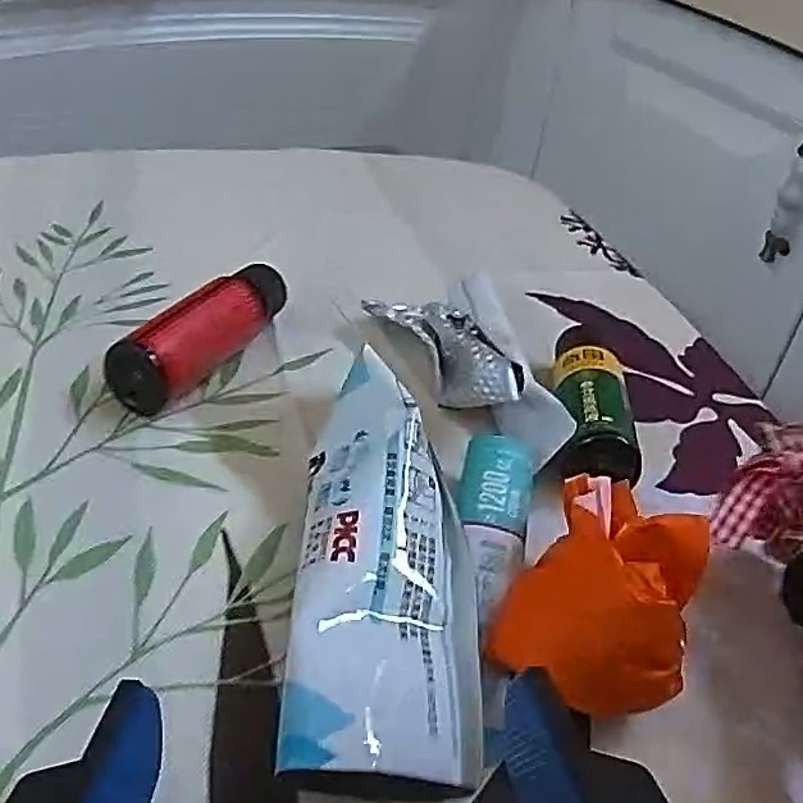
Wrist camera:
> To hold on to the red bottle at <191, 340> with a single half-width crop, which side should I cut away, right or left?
Right
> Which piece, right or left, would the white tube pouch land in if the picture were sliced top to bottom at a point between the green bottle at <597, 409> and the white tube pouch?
Left
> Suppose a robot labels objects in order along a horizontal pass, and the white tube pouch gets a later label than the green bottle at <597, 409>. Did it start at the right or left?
Right
